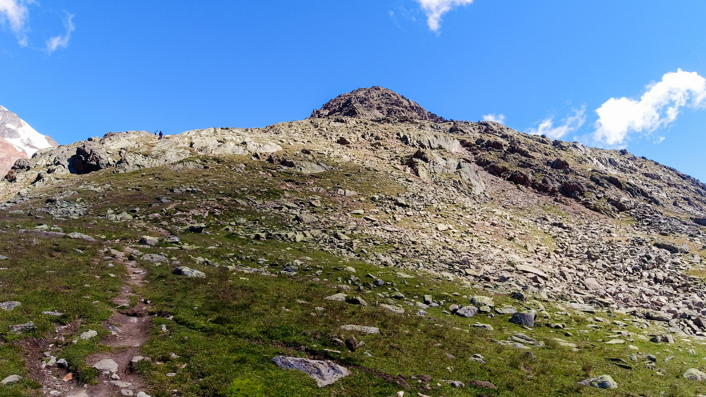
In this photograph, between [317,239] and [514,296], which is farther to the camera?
[317,239]

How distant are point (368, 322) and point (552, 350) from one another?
10.1 m

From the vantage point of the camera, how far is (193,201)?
4319cm

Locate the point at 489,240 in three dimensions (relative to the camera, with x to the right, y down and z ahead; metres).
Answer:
(18.53, 5.67, 43.44)

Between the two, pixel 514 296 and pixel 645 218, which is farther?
pixel 645 218

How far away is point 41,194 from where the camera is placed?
48.1 m

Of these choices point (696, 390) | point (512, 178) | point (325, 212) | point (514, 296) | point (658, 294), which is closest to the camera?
point (696, 390)

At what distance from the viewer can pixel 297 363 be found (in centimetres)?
1323

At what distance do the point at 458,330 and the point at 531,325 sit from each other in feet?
20.3

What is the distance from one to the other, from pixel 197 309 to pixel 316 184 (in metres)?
38.6

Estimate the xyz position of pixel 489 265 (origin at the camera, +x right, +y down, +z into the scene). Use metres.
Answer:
(14.95, 7.31, 34.97)

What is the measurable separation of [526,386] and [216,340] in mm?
13657

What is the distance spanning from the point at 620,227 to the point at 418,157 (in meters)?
40.5

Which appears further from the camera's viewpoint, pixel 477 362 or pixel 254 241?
pixel 254 241

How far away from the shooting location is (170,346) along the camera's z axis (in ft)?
44.8

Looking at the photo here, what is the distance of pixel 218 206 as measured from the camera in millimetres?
42312

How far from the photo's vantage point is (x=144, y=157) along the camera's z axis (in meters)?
62.4

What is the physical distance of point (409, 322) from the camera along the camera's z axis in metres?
18.9

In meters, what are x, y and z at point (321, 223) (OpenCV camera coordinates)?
(-4.06, 3.25, 41.44)

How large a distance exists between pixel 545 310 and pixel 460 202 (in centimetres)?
3316

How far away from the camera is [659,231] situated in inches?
2296

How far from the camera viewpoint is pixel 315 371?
1287cm

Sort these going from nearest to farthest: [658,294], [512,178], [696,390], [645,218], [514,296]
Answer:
1. [696,390]
2. [514,296]
3. [658,294]
4. [645,218]
5. [512,178]
